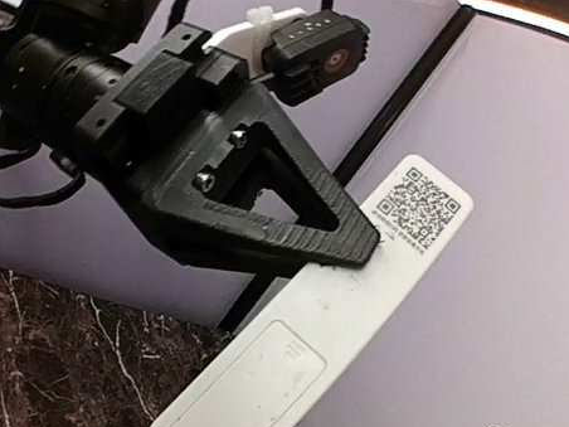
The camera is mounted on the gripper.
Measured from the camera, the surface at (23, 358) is 50.4 centimetres away.
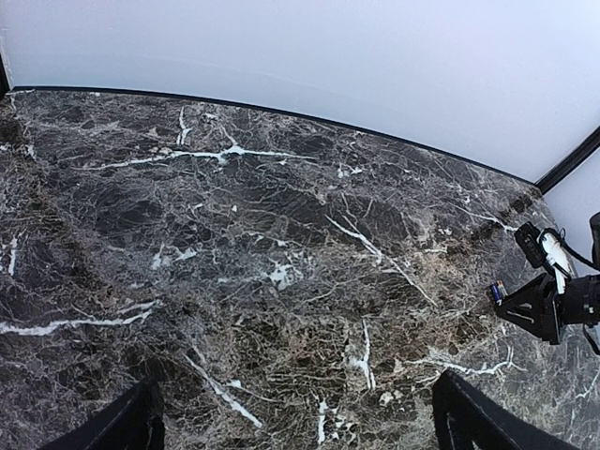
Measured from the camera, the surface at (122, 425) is 6.6 centimetres away.
